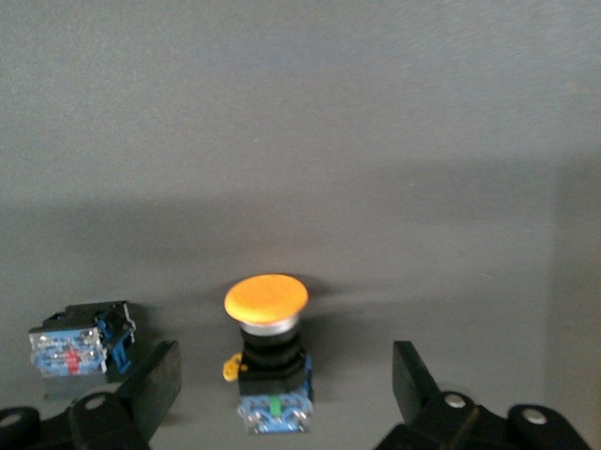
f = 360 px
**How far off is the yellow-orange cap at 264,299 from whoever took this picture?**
17.4 cm

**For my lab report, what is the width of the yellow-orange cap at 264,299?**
4.0 cm

